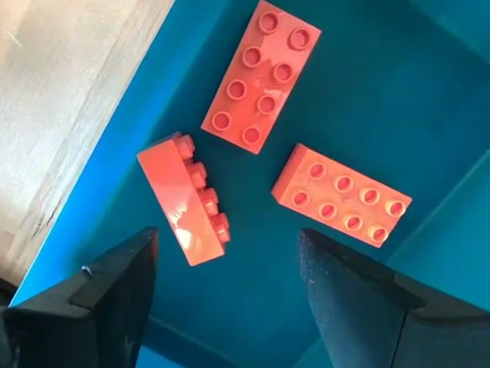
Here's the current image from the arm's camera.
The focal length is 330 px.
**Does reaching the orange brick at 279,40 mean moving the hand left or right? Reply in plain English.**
That's right.

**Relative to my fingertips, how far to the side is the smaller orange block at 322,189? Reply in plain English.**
Best guess: 2.0 inches right.

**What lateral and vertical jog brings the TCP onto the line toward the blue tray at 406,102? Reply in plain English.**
3.9 inches right and 1.5 inches up, roughly.

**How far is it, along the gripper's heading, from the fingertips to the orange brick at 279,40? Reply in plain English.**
2.7 inches from the fingertips.

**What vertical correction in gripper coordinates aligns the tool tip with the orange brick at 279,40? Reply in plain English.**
It's 2.6 inches up.

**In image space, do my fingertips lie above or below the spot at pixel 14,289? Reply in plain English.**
In the picture, the fingertips are above the spot at pixel 14,289.

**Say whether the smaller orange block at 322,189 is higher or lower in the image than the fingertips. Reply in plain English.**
The smaller orange block at 322,189 is higher in the image.

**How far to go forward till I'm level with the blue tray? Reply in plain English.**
The blue tray is 3.4 inches ahead.

